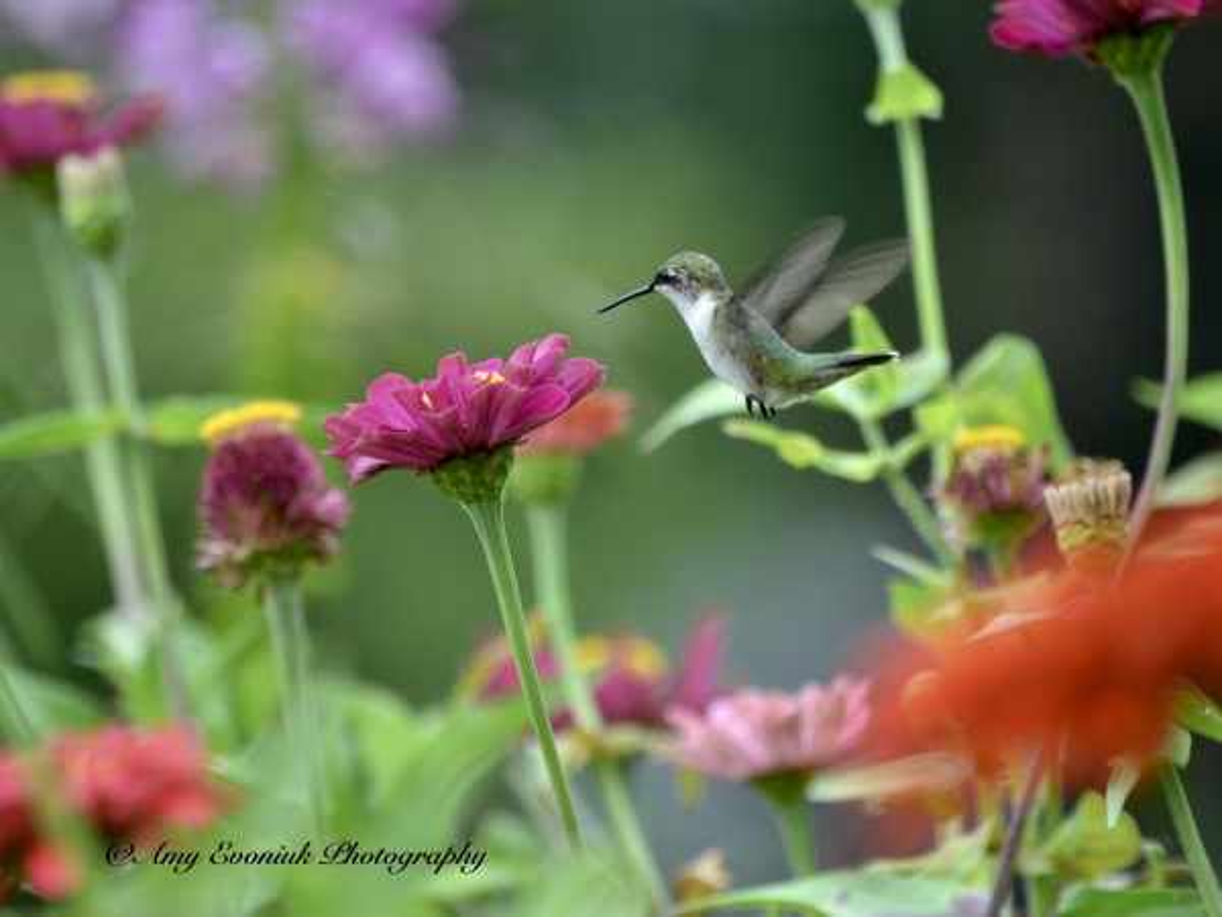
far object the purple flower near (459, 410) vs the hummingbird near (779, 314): The hummingbird.
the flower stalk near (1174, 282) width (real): 0.5 centimetres.
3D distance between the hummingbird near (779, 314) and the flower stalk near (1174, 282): 14.5 centimetres.
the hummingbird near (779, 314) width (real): 4.1 centimetres.
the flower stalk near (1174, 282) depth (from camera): 76.0 centimetres.
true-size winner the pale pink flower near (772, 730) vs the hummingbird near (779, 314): The hummingbird.
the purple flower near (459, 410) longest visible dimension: 6.9 centimetres.
